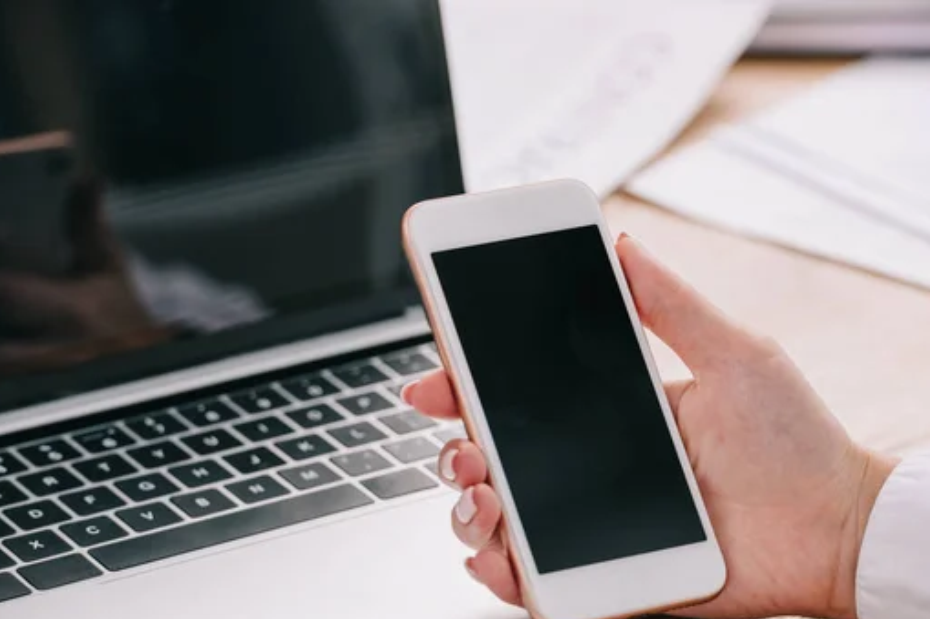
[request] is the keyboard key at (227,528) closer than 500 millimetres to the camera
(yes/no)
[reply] no
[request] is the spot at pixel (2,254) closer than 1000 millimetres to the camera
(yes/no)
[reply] yes
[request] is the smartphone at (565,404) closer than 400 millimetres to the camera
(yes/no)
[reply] no
